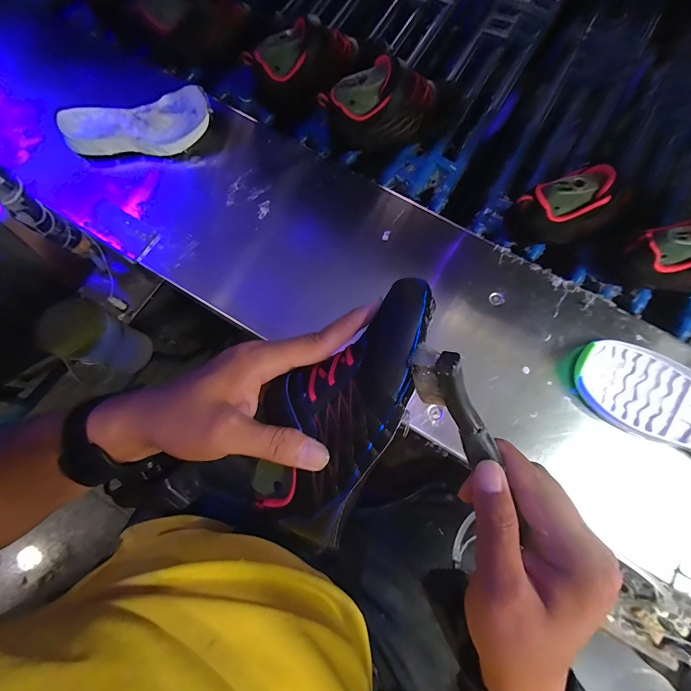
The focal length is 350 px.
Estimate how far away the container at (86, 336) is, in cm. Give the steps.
Edges: (43, 314), (147, 363)
True span ≈ 15.6 cm
Span in the image = √((147 − 43)² + (363 − 314)²) = 115 px
Distance from the camera = focal length × true span ÷ span in the image = 350 × 15.6 ÷ 115 = 47.5 cm
